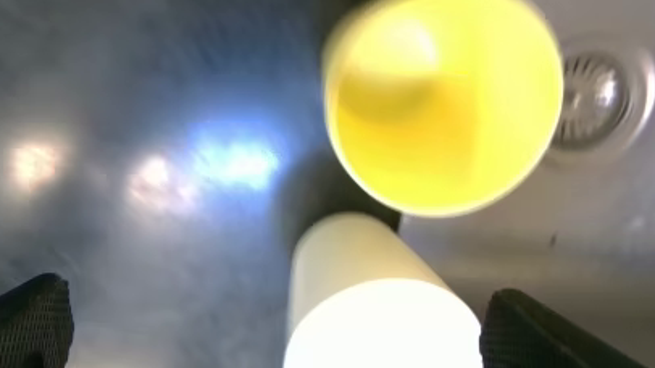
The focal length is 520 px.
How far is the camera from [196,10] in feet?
0.72

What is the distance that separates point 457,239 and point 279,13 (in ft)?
0.50

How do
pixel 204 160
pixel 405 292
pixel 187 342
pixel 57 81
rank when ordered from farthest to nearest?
1. pixel 187 342
2. pixel 204 160
3. pixel 57 81
4. pixel 405 292

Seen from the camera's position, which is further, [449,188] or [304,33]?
[304,33]

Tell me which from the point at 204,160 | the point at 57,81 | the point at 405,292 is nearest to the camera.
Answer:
the point at 405,292

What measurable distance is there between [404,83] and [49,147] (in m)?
0.17

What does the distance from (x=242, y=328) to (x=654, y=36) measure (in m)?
0.26

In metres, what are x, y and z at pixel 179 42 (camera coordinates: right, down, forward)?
(-0.066, -0.063, 0.223)

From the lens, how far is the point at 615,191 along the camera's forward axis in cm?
30.2

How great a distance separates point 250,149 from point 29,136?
103mm

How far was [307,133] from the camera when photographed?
0.25m

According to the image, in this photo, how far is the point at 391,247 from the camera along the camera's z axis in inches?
9.10

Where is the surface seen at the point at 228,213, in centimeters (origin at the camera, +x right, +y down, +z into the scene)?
(-5.0, 1.5, 25.8)

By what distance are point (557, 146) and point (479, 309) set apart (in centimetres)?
9.8

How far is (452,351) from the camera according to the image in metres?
0.21

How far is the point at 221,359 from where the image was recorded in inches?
11.28

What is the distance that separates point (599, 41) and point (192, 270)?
232 millimetres

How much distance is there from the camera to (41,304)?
82 mm

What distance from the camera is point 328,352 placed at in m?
0.20

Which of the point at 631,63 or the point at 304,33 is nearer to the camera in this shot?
the point at 304,33

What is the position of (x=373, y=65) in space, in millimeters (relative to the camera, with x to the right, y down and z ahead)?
(20, -54, 242)

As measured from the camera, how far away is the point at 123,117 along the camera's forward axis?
22.9 cm

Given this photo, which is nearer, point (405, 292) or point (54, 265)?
point (405, 292)
